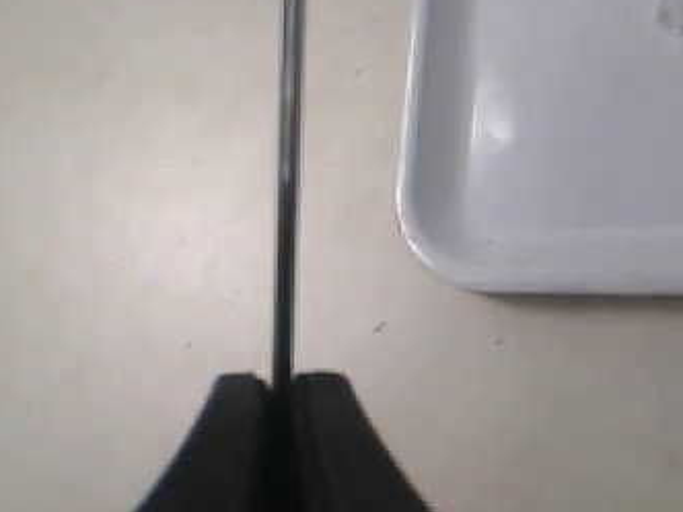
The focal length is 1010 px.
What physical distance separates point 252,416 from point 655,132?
7.99 inches

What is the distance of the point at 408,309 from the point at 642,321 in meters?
0.069

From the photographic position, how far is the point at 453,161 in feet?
1.014

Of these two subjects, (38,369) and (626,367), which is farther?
(38,369)

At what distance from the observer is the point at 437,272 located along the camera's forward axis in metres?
0.295

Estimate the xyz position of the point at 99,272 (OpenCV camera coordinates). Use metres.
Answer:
(-0.093, 0.006, 0.388)

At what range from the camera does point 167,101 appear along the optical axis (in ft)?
1.280

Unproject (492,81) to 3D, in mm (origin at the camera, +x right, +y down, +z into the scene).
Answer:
(46, -53, 309)

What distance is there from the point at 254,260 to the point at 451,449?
98 mm

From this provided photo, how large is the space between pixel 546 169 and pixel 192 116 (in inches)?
5.81

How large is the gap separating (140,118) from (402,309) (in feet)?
0.488

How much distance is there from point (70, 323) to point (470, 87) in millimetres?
181

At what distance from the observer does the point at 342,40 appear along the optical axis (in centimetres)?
34.8

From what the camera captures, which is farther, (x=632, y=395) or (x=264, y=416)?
(x=632, y=395)

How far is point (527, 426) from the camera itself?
27.9cm

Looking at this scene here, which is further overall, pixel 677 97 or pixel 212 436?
pixel 677 97

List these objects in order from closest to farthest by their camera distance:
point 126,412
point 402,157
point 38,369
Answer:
point 402,157 < point 126,412 < point 38,369

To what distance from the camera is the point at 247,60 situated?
371 millimetres

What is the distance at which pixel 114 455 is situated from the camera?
36.1 centimetres

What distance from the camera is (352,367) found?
0.314 meters

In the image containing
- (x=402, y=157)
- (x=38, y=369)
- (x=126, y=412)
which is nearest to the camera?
(x=402, y=157)

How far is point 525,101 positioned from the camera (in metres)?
0.301

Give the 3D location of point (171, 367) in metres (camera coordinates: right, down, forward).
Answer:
(-0.059, 0.039, 0.356)
